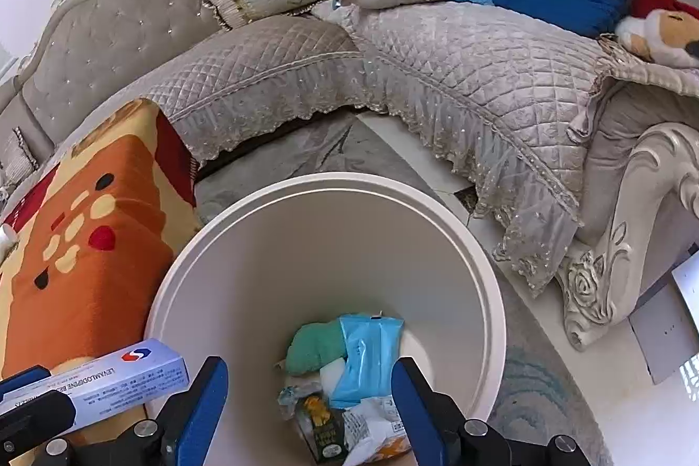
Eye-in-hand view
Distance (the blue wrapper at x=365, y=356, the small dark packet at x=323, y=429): 10.7 cm.
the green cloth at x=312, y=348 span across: 7.7 cm.
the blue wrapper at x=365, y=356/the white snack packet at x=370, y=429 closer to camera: The white snack packet.
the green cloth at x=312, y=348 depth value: 41.7 cm.
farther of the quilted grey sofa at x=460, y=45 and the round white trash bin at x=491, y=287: The quilted grey sofa.
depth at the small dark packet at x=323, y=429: 32.9 cm.
